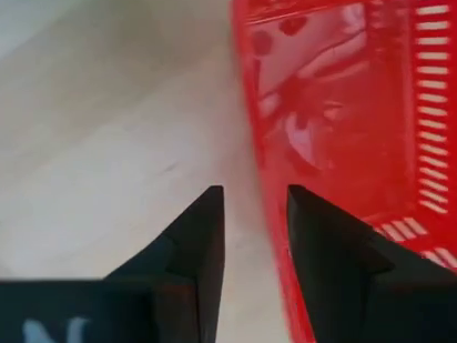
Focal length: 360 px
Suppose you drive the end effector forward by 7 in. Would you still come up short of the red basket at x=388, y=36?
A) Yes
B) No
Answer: B) No
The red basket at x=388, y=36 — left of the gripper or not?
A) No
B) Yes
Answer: A) No
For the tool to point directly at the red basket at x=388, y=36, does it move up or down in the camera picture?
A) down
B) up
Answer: B) up
